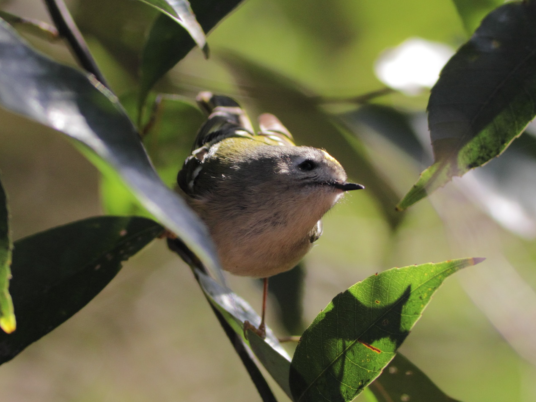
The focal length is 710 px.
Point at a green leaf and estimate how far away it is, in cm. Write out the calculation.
Location: (313, 127)
Edge pixels: (228, 53), (402, 217)
Size in the image = √((402 - 228)² + (217 - 53)²) = 239 px
Physical size ≈ 9.2 cm
Depth = focal length × physical size / size in the image = 710 × 9.2 / 239 = 27.3 cm
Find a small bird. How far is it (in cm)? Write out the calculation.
Location: (258, 191)
Edge pixels: (208, 92), (294, 265)
Size in the image = √((294 - 208)² + (265 - 92)²) = 193 px
Physical size ≈ 5.9 cm
Depth = focal length × physical size / size in the image = 710 × 5.9 / 193 = 21.7 cm
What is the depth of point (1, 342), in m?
0.173
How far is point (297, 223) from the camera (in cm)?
21.4
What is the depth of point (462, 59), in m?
0.178
